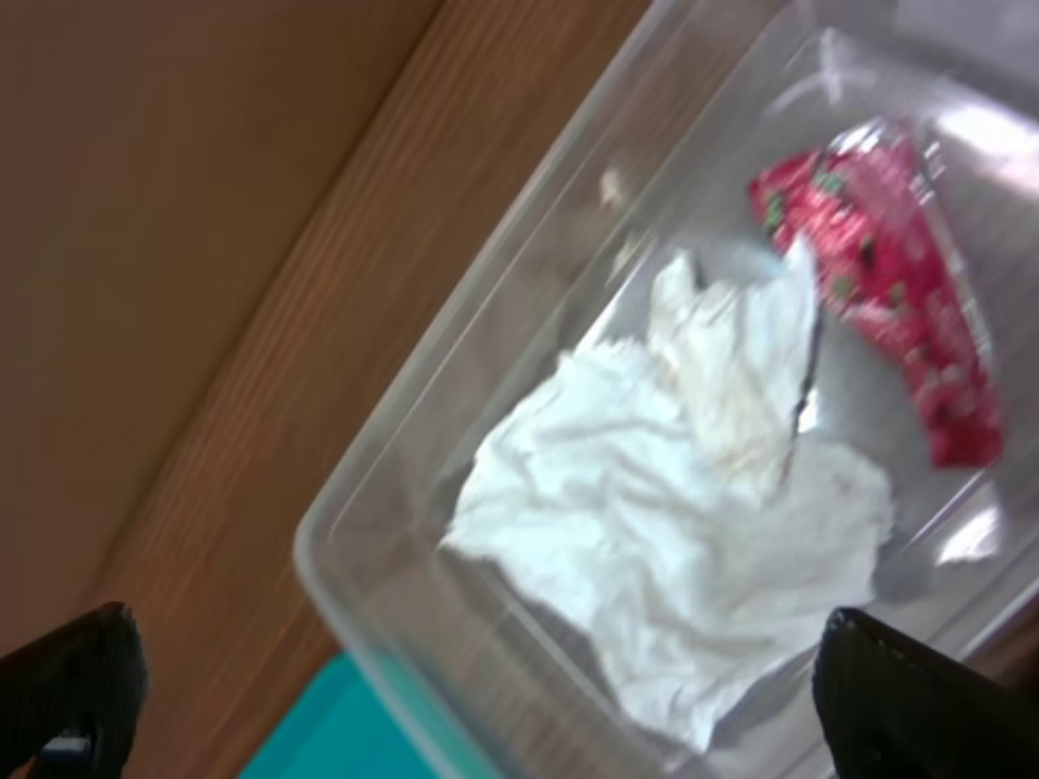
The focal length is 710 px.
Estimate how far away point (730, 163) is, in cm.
31.4
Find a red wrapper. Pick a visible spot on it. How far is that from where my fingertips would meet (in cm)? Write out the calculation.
Where the fingertips would meet: at (475, 643), depth ≈ 9.5 cm
Red wrapper: at (840, 195), depth ≈ 27.4 cm
Forward = object depth − fingertip depth = 27.4 − 9.5 = 17.9 cm
Right of the fingertips ≈ 14.3 cm
Down from the fingertips ≈ -10.9 cm
Straight-line distance = √(forward² + right² + down²) = √(17.9² + 14.3² + (-10.9)²) = 25.4 cm
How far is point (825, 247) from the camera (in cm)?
27.7
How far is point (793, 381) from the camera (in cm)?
28.0
